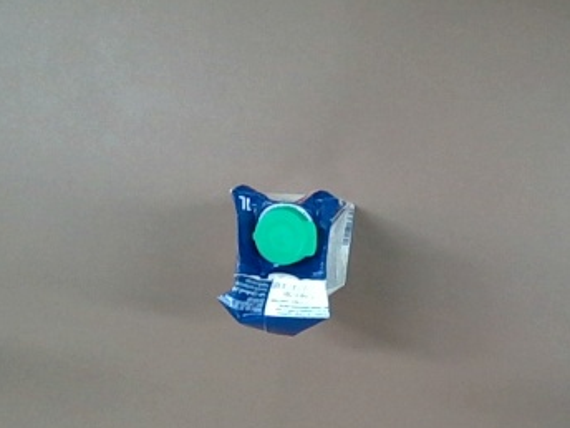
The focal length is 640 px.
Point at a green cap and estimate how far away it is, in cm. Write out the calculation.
Location: (285, 233)
Edges: (254, 233), (317, 233)
Apparent size = 317 - 254 = 63 px
Actual size: about 3.4 cm
Distance = focal length * actual size / apparent size = 640 * 3.4 / 63 = 34.5 cm
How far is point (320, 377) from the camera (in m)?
0.555
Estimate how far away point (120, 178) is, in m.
0.542
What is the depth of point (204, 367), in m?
0.555
